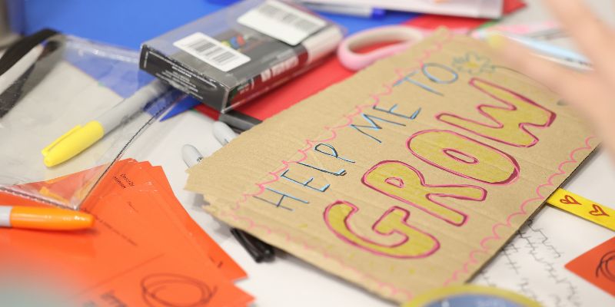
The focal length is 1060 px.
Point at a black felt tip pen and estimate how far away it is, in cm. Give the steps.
Position in the image: (241, 236)
Opposite edges: (189, 145), (264, 260)
Apparent span = √((264 − 189)² + (260 − 145)²) = 137 px
Actual span ≈ 11.1 cm
Depth = focal length × actual span ÷ apparent span = 1060 × 11.1 ÷ 137 = 85.9 cm
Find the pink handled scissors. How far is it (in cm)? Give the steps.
Position in the image: (374, 39)
Opposite edges: (337, 56), (421, 31)
Apparent span = √((421 − 337)² + (56 − 31)²) = 88 px
Actual span ≈ 9.3 cm
Depth = focal length × actual span ÷ apparent span = 1060 × 9.3 ÷ 88 = 112.0 cm
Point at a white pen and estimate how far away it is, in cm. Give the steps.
Position in the image: (101, 125)
Opposite edges: (44, 162), (164, 84)
Apparent span = √((164 − 44)² + (162 − 84)²) = 143 px
Actual span ≈ 13.0 cm
Depth = focal length × actual span ÷ apparent span = 1060 × 13.0 ÷ 143 = 96.4 cm
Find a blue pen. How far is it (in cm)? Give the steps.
Position in the image: (181, 107)
Opposite edges: (160, 119), (195, 99)
Apparent span = √((195 − 160)² + (119 − 99)²) = 40 px
Actual span ≈ 4.0 cm
Depth = focal length × actual span ÷ apparent span = 1060 × 4.0 ÷ 40 = 106.0 cm
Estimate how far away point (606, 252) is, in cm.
86.8
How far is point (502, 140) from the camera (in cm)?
95.6
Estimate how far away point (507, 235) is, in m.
0.855
